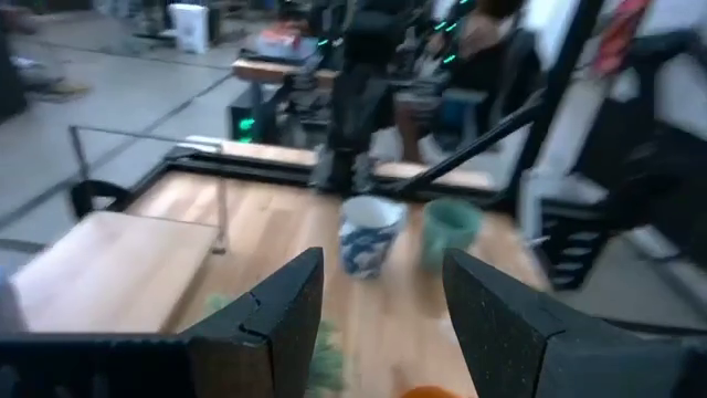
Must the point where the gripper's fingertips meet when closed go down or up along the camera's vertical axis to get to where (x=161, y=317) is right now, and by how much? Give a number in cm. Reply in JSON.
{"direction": "down", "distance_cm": 11.0}

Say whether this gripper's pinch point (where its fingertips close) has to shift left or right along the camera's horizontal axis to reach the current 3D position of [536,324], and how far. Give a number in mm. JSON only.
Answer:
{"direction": "right", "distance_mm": 22}

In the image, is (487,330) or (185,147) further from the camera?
(185,147)

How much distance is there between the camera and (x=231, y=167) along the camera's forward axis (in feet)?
2.596

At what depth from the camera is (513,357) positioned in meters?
0.070

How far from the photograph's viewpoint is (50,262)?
17.53 inches

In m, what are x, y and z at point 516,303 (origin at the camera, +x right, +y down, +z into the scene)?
(0.032, 0.020, 0.071)

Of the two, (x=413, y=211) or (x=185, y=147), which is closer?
(x=413, y=211)

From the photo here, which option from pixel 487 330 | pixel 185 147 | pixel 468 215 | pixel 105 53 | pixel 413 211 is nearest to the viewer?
pixel 487 330

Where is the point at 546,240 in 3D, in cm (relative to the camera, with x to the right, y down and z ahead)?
(42.4, 8.6, 79.3)

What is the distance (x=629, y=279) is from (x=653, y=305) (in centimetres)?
20.8

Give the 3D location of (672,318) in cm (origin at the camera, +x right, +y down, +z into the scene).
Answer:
(165.4, 61.1, 185.1)

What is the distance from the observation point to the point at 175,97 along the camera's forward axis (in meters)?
3.855

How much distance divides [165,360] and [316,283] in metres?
0.057

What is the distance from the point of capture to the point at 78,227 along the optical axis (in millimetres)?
509

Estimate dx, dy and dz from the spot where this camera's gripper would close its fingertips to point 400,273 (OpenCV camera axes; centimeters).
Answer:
(6.1, 9.5, 46.1)

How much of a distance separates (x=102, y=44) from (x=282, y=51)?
14.213 feet

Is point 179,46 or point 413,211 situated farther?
point 179,46

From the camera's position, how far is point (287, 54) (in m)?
2.220

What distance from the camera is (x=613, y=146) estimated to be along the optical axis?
258.9 centimetres

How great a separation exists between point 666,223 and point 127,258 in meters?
2.994

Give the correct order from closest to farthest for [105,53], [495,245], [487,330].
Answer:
1. [487,330]
2. [495,245]
3. [105,53]

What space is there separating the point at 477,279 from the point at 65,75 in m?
5.260

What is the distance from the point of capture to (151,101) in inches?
146.29

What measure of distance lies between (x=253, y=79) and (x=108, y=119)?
84.48 inches

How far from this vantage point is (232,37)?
538.9 cm

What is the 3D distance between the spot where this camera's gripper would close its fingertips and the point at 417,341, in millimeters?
394
